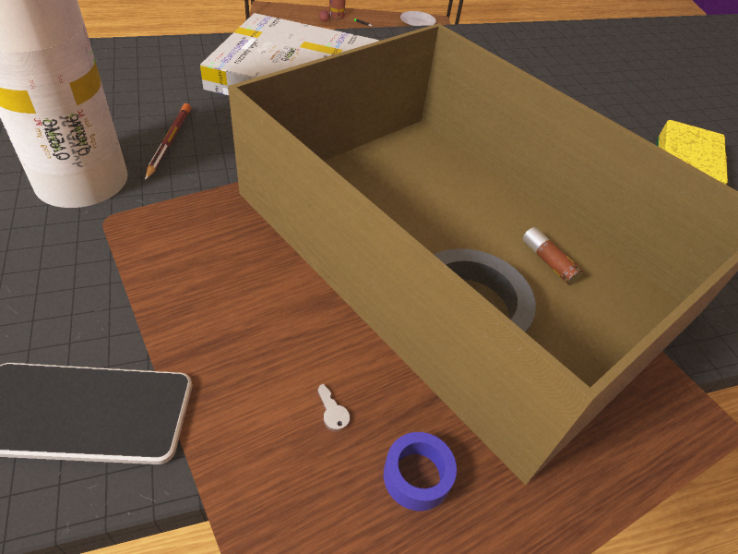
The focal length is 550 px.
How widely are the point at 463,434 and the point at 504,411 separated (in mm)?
53

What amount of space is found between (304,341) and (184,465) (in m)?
0.13

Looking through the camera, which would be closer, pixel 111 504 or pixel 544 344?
pixel 111 504

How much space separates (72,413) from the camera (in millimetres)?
382

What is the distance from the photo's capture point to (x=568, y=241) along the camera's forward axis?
1.826 feet

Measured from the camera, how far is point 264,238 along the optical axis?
0.52 metres

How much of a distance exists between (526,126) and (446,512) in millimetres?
385

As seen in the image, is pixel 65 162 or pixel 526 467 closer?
pixel 526 467

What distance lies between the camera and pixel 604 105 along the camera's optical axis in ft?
2.49

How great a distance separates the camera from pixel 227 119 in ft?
2.14

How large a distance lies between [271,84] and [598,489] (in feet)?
1.39

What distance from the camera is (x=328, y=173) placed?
40.7 centimetres

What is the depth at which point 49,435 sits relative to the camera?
1.213 ft

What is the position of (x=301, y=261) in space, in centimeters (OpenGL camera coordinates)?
(-6.3, 1.4, -50.8)

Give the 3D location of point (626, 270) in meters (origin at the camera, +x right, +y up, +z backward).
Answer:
(0.252, 0.007, -0.536)

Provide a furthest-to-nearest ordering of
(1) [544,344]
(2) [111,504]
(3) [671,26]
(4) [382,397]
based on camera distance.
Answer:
(3) [671,26] > (1) [544,344] > (4) [382,397] > (2) [111,504]

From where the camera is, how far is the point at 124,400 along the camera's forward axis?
1.285ft
